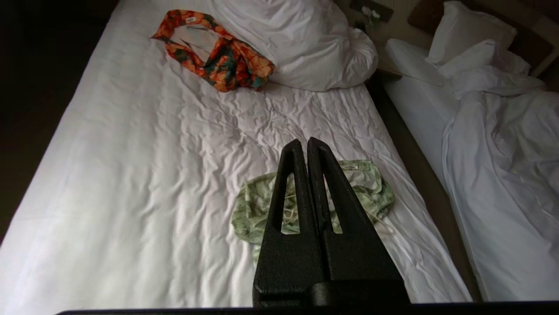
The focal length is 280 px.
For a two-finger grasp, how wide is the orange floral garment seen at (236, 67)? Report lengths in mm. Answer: Something like 194 mm.
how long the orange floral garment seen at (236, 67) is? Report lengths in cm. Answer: 45.5 cm or so.
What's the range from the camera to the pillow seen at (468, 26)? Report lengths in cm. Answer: It's roughly 185.5 cm from the lens.
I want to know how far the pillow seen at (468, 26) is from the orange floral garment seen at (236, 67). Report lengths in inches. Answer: I'd say 68.7 in.
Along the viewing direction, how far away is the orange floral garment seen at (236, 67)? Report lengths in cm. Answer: Roughly 100.6 cm.
